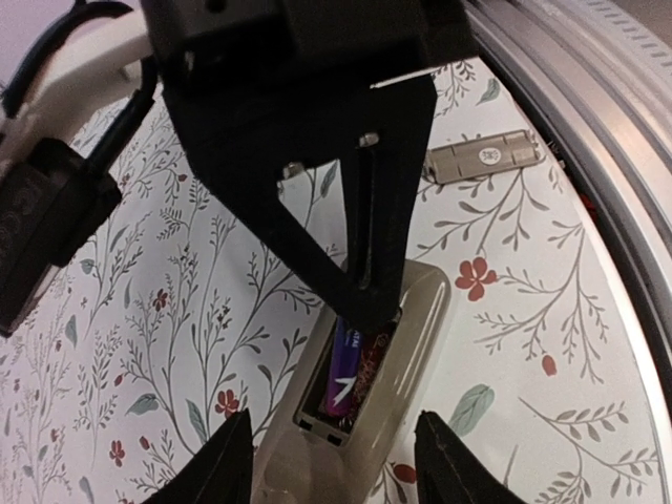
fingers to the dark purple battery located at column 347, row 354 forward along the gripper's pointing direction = 1.2 inches
